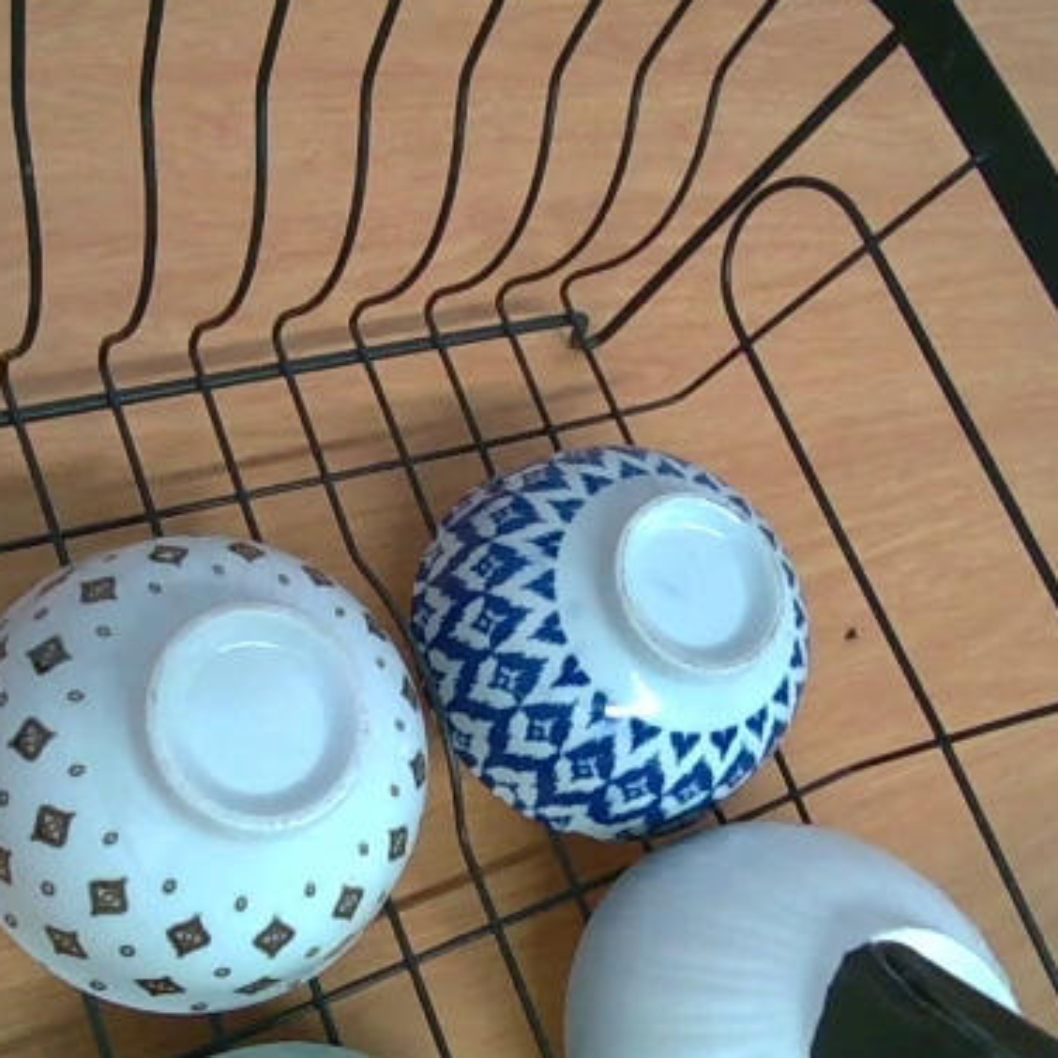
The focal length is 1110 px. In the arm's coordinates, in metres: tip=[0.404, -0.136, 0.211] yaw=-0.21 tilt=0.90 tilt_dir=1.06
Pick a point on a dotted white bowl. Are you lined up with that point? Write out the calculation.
Dotted white bowl: at (187, 761)
Going straight down, the gripper lands at: (105, 1038)
Error right in the image ≈ 0.002 m
Error up in the image ≈ 0.050 m
Image right, in the arm's axes = (cos(yaw), sin(yaw)) = (cos(-0.21), sin(-0.21)) = (0.978, -0.208)
Image up, in the arm's axes = (-sin(yaw), cos(yaw)) = (0.208, 0.978)
Move = error right * image right + error up * image up = 0.002 * (0.978, -0.208) + 0.050 * (0.208, 0.978) = (0.012, 0.048) m
Goal = tip + move = (0.404, -0.136) + (0.012, 0.048) = (0.416, -0.088) m
Distance to move = sqrt(0.012^2 + 0.048^2) = 0.049 m
Lined up (within 0.02 m)? 0.049 >= 0.02, so no
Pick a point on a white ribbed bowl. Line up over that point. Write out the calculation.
White ribbed bowl: at (707, 963)
Going straight down, the gripper lands at: (105, 1038)
Error right in the image ≈ 0.128 m
Error up in the image ≈ 0.017 m
Image right, in the arm's axes = (cos(yaw), sin(yaw)) = (cos(-0.21), sin(-0.21)) = (0.978, -0.208)
Image up, in the arm's axes = (-sin(yaw), cos(yaw)) = (0.208, 0.978)
Move = error right * image right + error up * image up = 0.128 * (0.978, -0.208) + 0.017 * (0.208, 0.978) = (0.129, -0.010) m
Goal = tip + move = (0.404, -0.136) + (0.129, -0.010) = (0.533, -0.146) m
Distance to move = sqrt(0.129^2 + (-0.010)^2) = 0.129 m
Lined up to begin with (within 0.02 m)? 0.129 >= 0.02, so no
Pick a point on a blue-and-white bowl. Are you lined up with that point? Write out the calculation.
Blue-and-white bowl: at (612, 626)
Going straight down, the gripper lands at: (105, 1038)
Error right in the image ≈ 0.104 m
Error up in the image ≈ 0.097 m
Image right, in the arm's axes = (cos(yaw), sin(yaw)) = (cos(-0.21), sin(-0.21)) = (0.978, -0.208)
Image up, in the arm's axes = (-sin(yaw), cos(yaw)) = (0.208, 0.978)
Move = error right * image right + error up * image up = 0.104 * (0.978, -0.208) + 0.097 * (0.208, 0.978) = (0.122, 0.073) m
Goal = tip + move = (0.404, -0.136) + (0.122, 0.073) = (0.526, -0.063) m
Distance to move = sqrt(0.122^2 + 0.073^2) = 0.142 m
Lined up (within 0.02 m)? 0.142 >= 0.02, so no
